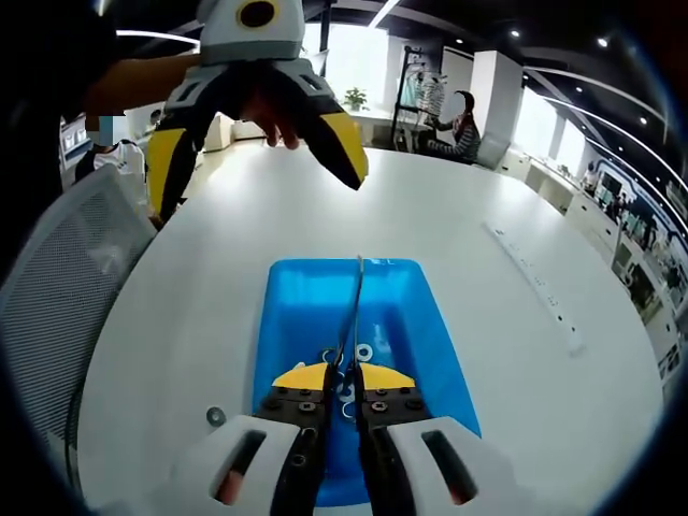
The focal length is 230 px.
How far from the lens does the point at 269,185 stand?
408mm

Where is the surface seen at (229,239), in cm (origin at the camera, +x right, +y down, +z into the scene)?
(-15.5, -3.2, 27.5)

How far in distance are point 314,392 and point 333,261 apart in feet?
0.38

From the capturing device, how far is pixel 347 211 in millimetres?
348

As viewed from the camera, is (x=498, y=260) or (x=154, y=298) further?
(x=498, y=260)

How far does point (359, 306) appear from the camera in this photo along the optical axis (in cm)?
20.7

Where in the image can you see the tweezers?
(355, 311)

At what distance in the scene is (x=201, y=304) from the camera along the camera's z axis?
0.636ft

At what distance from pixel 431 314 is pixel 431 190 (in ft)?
1.24

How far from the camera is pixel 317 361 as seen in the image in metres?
0.17

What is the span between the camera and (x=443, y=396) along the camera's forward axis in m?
0.12

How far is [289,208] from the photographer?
0.34m

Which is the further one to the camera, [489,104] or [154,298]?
[489,104]

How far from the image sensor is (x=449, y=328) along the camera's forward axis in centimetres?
20.0

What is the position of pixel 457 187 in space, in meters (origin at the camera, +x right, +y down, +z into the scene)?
(0.282, -0.191, 0.502)

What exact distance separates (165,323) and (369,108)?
3.46 metres

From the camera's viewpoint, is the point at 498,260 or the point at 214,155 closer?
the point at 498,260

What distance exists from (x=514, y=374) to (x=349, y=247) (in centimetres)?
23.9
